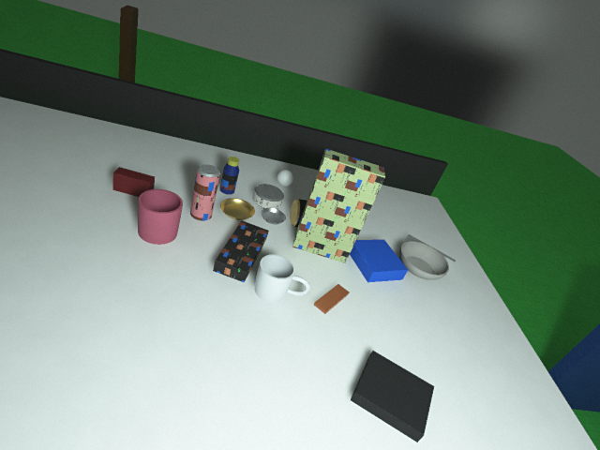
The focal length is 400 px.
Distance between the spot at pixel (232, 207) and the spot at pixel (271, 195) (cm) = 11.6
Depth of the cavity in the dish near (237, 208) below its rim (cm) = 1.2
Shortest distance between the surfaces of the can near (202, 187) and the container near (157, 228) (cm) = 5.4
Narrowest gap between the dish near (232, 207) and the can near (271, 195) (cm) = 2.9
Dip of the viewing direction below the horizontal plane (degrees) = 34
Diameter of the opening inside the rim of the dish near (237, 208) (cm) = 8.9
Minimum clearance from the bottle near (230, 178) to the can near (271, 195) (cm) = 5.2
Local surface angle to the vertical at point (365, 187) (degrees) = 0
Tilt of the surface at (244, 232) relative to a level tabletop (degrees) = 0
